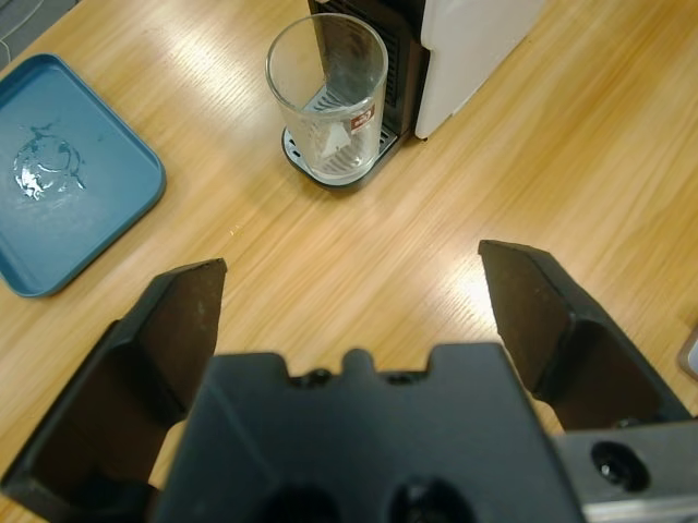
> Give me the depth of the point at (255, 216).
0.290 m
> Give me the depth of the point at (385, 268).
0.276 m
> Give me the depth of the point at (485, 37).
0.237 m
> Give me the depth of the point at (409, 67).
0.203 m
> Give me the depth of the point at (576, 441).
0.048 m
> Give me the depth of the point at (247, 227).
0.288 m
